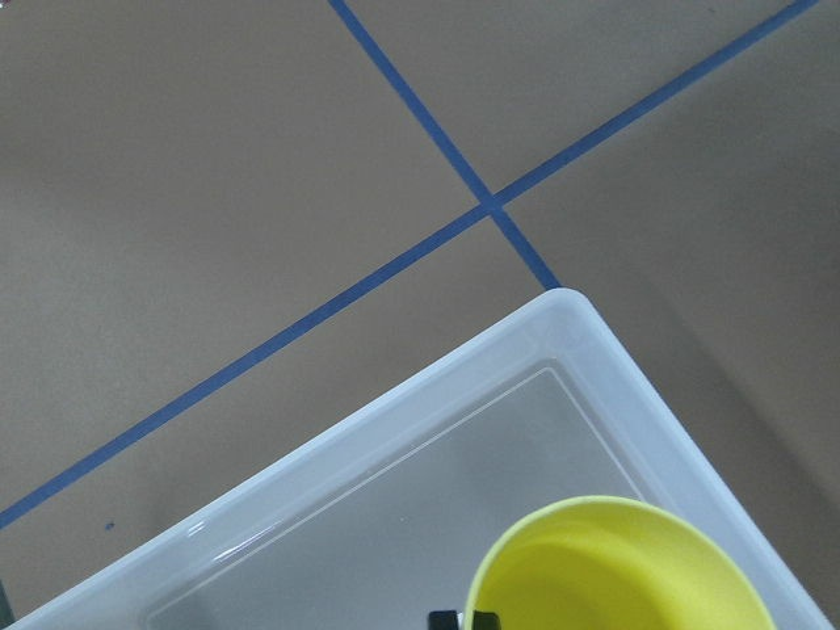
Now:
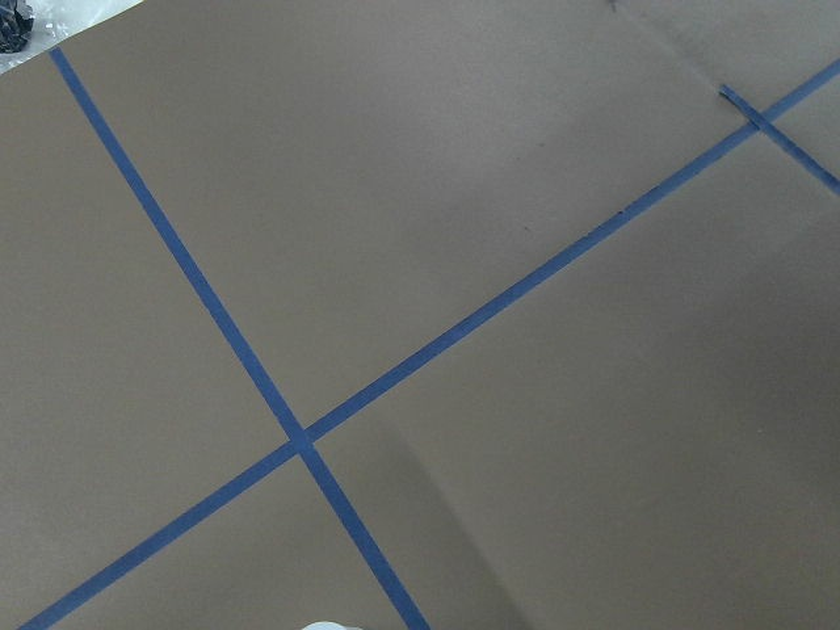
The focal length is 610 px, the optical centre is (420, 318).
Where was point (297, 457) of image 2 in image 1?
[488, 217]
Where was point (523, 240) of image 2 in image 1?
[707, 21]
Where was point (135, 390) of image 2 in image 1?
[337, 162]
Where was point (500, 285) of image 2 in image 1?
[684, 63]
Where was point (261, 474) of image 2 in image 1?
[456, 231]
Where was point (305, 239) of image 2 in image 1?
[487, 26]
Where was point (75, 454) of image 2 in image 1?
[289, 215]
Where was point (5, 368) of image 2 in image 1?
[221, 145]
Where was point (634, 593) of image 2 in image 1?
[816, 336]
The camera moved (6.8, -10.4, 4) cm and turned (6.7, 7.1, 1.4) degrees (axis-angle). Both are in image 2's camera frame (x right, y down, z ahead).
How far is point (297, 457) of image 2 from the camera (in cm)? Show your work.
Match in image 1: (488, 217)
Lens distortion: small
Corrected for the turn = (488, 217) rotated by (-6.7, -7.1, -1.4) degrees = (410, 289)
Shift in y = 289 - 457 = -168 px
Pixels from centre = 289 - 318 = -29 px
Depth = (focal length * move down - pixels from centre * move ahead) / shift = (610 * (-10.4) - (-29) * 4) / (-168) = (-6344 - (-116)) / (-168) = -6228 / (-168) = 37.1 cm
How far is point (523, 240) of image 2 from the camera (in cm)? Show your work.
Match in image 1: (707, 21)
Lens distortion: small
Corrected for the turn = (707, 21) rotated by (-6.7, -7.1, -1.4) degrees = (603, 111)
Shift in y = 111 - 240 = -129 px
Pixels from centre = 111 - 318 = -207 px
Depth = (focal length * move down - pixels from centre * move ahead) / shift = (610 * (-10.4) - (-207) * 4) / (-129) = (-6344 - (-828)) / (-129) = -5516 / (-129) = 42.8 cm
